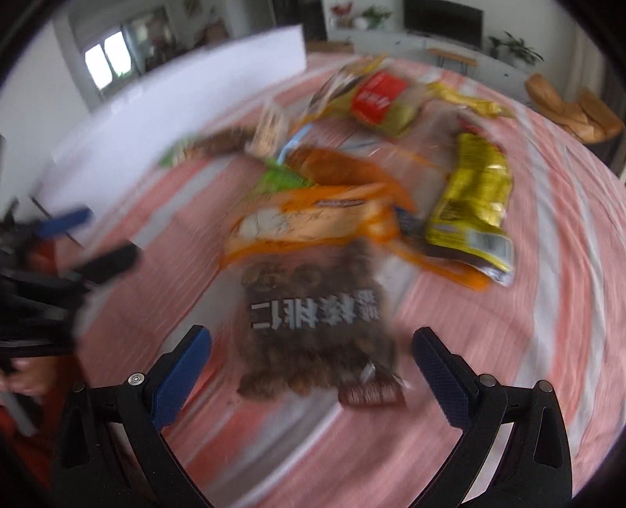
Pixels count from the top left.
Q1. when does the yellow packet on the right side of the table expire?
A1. I can't tell, since no expiry date is readable on it in this photo.

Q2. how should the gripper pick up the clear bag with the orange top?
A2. Close the jaws gently around the filled part and lift slowly, so the thin plastic doesn't tear and the contents don't get crushed.

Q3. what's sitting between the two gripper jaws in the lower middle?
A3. It's a clear plastic bag of small brown pieces, with an orange top and white Chinese characters on the front.

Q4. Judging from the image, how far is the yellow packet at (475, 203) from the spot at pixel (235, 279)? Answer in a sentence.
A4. The yellow packet at (475, 203) and the spot at pixel (235, 279) are 0.154 m apart.

